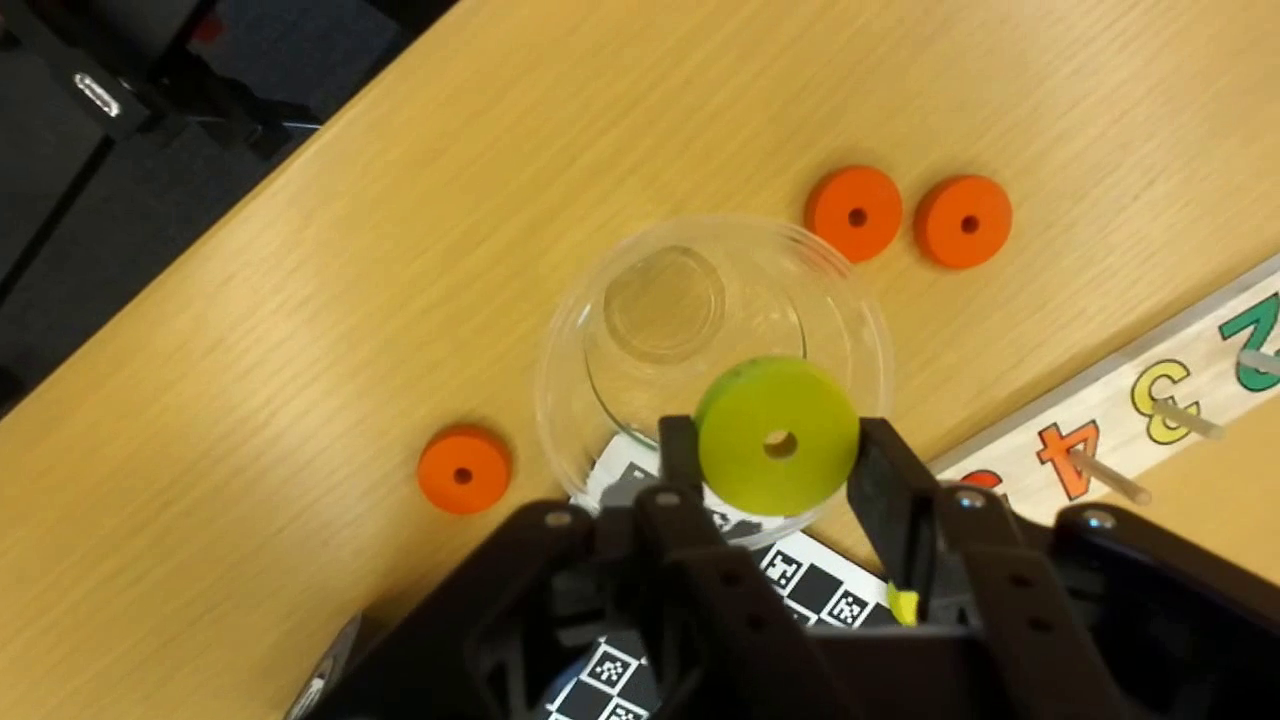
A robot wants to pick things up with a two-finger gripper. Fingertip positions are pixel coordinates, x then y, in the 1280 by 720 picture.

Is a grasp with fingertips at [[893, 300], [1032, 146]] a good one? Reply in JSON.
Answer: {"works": true}

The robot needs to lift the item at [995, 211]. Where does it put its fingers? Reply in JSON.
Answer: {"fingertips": [[935, 291], [982, 146]]}

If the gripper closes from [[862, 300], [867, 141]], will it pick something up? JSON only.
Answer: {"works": true}

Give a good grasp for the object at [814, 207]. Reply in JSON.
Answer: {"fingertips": [[813, 154], [873, 280]]}

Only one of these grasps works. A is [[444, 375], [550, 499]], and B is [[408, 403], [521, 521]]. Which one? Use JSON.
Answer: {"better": "B", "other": "slips"}

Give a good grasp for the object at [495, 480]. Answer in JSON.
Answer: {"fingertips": [[396, 445], [536, 484]]}

